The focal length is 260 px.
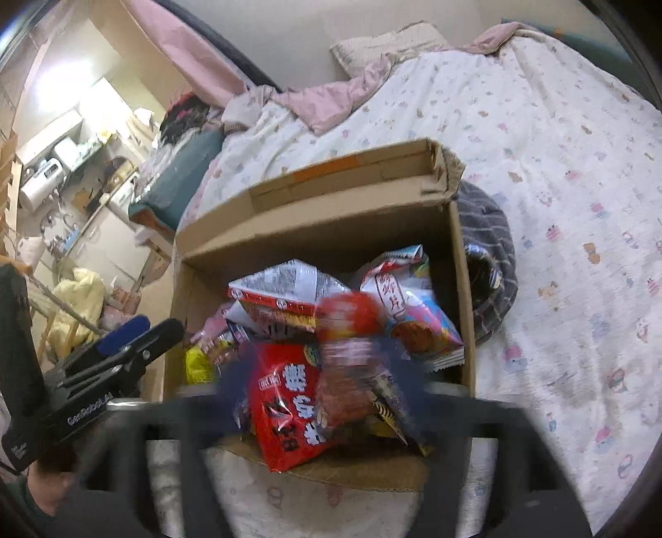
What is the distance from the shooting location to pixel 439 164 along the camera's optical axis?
0.616ft

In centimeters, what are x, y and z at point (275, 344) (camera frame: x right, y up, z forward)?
(-3.7, -5.6, 20.0)

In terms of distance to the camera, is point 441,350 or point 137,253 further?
point 137,253

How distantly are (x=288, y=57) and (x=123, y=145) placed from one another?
228.2 centimetres

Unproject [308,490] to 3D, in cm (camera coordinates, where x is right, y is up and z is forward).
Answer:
(-1.2, -21.2, 18.5)

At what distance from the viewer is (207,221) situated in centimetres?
31.2

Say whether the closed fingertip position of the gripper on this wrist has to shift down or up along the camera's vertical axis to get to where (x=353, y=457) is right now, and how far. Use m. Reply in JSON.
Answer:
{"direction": "down", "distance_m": 0.101}

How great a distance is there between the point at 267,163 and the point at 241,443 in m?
0.563

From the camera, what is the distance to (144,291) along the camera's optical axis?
194.9 cm

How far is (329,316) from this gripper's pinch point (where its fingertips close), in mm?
39

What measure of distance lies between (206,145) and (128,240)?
2.175 metres

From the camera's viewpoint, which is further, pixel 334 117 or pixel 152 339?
pixel 334 117

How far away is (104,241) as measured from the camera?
1802 mm

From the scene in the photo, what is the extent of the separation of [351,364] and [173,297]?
0.692 feet

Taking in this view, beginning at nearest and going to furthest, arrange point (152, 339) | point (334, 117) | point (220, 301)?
point (152, 339)
point (220, 301)
point (334, 117)

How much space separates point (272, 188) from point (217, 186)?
8.12 inches

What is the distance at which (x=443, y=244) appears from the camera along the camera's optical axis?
17.9 centimetres

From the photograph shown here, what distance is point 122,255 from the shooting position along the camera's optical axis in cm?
198.6

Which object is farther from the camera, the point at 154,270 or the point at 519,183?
the point at 154,270

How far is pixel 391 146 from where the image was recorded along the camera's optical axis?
29.2cm

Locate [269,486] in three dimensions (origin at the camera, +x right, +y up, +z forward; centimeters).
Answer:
(-5.4, -22.4, 19.9)

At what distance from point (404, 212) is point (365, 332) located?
3.31 inches

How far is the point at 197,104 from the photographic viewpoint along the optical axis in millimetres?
744

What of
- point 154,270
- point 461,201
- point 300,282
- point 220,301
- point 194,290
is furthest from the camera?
point 154,270

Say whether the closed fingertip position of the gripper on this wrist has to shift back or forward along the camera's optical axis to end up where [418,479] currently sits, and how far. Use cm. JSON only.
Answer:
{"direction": "back", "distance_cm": 1.9}

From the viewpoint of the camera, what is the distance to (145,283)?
2.062 metres

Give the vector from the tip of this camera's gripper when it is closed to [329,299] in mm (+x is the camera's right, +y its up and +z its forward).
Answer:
(5, 20, 48)
